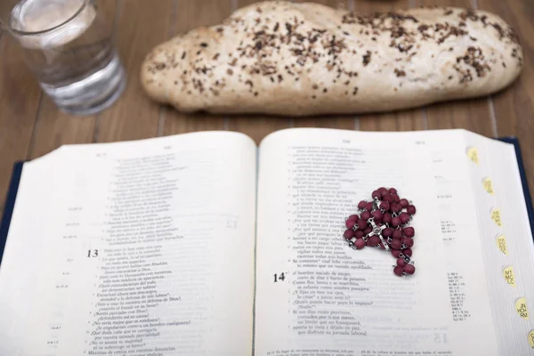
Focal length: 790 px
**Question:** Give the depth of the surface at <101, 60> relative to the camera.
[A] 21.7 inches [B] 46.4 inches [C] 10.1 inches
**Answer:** A

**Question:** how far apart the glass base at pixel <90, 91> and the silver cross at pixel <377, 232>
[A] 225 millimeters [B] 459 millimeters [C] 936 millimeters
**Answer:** A

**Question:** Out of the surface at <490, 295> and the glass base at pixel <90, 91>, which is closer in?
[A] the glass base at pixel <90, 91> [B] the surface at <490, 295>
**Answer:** B

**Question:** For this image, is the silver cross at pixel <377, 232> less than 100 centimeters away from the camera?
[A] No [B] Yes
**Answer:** B

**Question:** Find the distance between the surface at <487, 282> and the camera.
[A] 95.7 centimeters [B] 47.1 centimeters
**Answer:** B

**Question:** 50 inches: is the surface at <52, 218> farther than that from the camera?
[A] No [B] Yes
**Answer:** A

